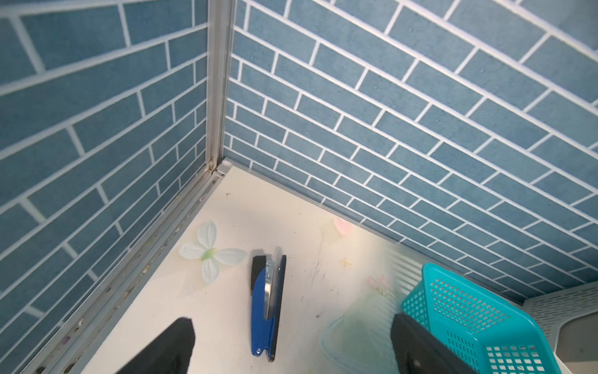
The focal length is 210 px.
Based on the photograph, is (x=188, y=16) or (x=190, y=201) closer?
(x=188, y=16)

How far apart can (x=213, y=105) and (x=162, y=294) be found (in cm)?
35.0

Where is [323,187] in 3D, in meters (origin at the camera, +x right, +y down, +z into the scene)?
(0.081, -0.030, 0.551)

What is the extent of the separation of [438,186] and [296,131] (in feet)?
1.080

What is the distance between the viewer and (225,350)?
314 mm

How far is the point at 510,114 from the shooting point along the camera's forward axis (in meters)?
0.337

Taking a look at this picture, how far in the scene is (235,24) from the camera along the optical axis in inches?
14.48

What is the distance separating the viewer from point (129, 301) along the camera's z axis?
31.1cm

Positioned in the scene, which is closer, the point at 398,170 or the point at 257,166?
the point at 398,170

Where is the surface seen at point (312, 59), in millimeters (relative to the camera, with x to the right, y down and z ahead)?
(35, -233, 371)

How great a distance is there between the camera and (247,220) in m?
0.458

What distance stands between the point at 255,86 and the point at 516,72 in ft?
1.385

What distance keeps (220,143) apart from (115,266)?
321 mm

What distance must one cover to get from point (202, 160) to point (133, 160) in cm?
23.7

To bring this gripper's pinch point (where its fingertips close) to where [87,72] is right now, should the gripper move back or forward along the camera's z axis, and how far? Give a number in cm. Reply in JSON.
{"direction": "forward", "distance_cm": 11.1}

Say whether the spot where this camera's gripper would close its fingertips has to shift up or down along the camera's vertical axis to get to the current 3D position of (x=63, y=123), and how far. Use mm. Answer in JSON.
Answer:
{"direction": "up", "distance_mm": 121}

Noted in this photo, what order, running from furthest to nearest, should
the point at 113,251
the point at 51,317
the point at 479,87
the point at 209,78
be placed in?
1. the point at 209,78
2. the point at 113,251
3. the point at 479,87
4. the point at 51,317

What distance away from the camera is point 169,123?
35.8cm

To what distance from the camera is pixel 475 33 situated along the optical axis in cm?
29.1

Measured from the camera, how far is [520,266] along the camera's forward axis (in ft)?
1.695

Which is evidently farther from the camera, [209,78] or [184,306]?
[209,78]

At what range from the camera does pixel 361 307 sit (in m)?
0.425

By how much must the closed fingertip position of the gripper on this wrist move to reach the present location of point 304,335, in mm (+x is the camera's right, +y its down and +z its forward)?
(21, 167, 266)

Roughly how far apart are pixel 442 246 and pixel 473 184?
19.3cm

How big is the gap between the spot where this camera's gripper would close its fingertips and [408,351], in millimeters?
47

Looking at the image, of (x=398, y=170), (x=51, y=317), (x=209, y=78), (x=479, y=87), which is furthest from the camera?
(x=398, y=170)

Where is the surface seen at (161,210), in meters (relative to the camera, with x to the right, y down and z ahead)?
(-0.283, 0.020, 0.453)
